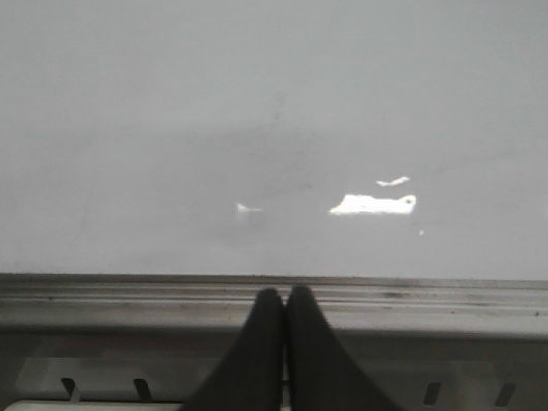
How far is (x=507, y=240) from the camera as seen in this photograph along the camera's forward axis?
0.175m

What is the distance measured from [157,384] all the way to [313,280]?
0.499ft

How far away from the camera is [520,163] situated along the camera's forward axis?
174 mm

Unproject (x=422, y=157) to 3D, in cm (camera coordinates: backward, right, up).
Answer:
(-17.6, 5.2, 1.7)

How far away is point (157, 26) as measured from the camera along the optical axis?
179 millimetres

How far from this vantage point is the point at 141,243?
181mm

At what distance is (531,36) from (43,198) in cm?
17.9

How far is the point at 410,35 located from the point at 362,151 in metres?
0.043

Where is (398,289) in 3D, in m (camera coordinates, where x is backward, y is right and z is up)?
(-0.176, 0.043, -0.029)

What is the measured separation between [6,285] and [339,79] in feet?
0.445

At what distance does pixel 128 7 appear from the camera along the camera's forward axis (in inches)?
7.05

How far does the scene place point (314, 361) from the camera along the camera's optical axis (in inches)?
3.22

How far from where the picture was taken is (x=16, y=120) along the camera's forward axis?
0.595ft

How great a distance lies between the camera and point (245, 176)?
0.586 ft
